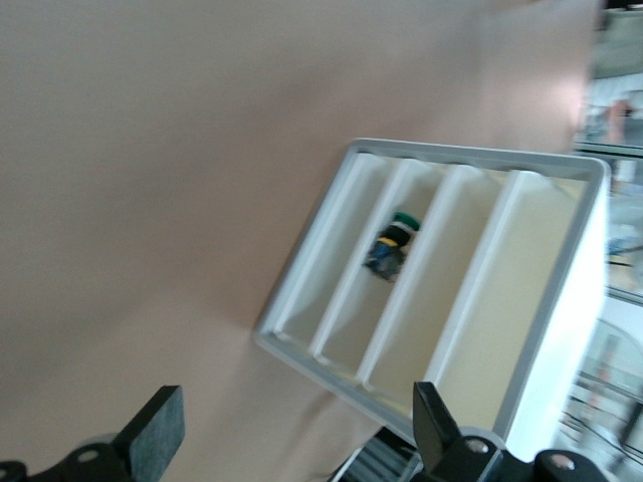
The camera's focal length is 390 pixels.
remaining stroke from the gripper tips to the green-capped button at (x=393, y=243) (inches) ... 11
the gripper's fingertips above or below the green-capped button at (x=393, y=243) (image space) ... below
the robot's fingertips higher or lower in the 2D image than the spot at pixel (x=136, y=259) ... lower
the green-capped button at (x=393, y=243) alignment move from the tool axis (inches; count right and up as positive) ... (+3, +2)
